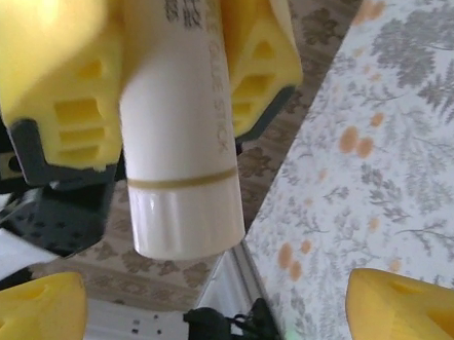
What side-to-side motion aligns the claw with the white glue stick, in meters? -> Centering the tool tip on the white glue stick calls for a sideways translation of 0.008 m left.
